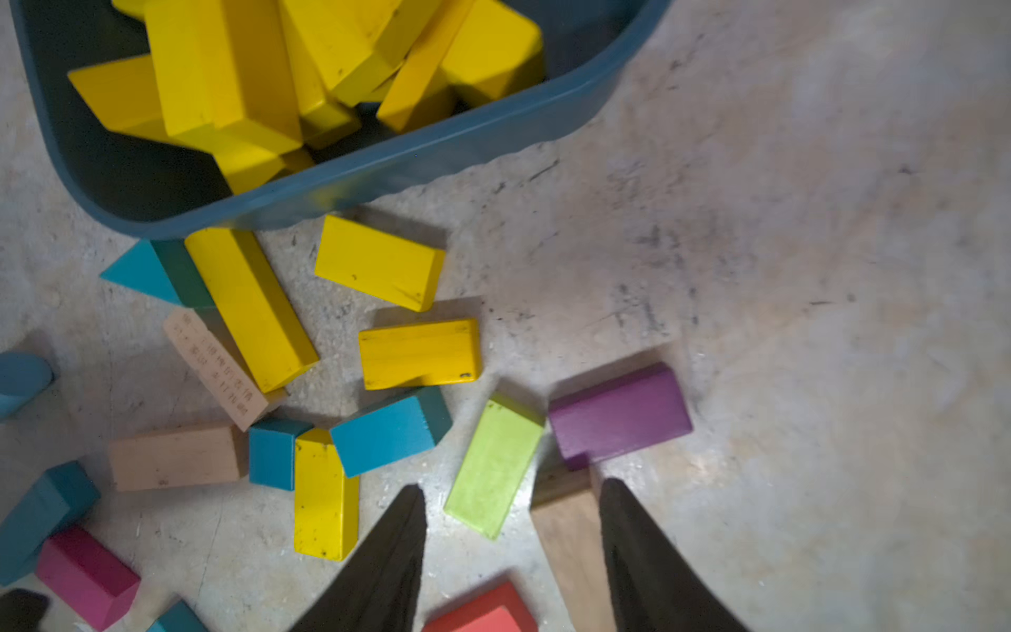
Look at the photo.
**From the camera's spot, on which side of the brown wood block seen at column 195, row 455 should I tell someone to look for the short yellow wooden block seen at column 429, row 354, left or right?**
right

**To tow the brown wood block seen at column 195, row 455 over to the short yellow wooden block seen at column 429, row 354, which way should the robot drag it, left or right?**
right

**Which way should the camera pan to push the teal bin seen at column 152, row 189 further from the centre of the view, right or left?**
right

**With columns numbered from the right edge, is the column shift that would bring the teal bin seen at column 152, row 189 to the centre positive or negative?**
negative

